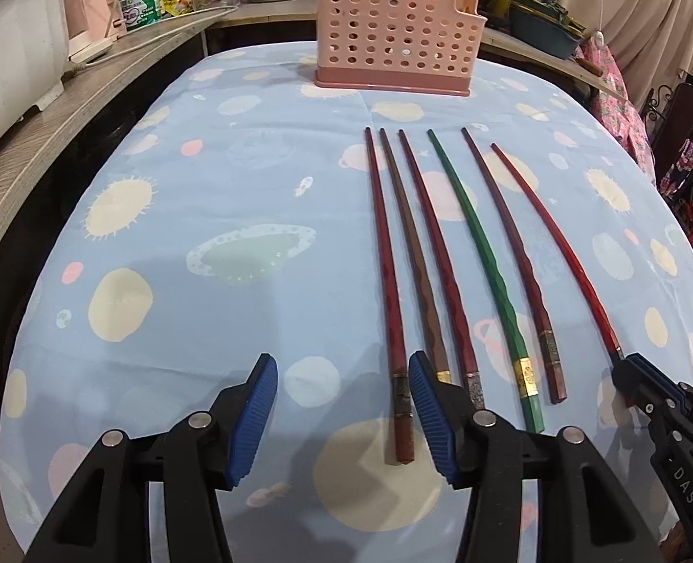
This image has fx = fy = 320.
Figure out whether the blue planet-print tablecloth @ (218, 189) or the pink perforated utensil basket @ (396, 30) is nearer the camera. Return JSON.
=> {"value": "blue planet-print tablecloth"}
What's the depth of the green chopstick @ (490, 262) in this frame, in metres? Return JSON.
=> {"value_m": 0.170}
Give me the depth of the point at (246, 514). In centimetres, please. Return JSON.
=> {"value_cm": 9.9}
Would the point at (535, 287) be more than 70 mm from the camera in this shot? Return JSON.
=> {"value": true}
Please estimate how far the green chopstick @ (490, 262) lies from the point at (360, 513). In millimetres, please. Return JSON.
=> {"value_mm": 148}
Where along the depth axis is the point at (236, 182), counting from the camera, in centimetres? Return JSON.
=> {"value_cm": 20.0}
